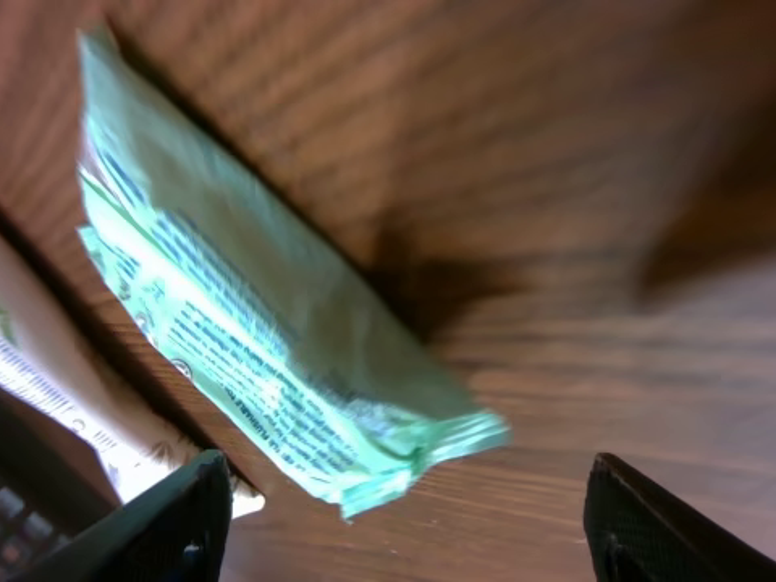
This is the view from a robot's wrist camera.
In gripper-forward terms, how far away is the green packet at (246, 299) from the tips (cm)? 3.1
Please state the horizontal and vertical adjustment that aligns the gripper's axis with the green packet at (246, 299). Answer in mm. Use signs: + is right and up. (-35, 22)
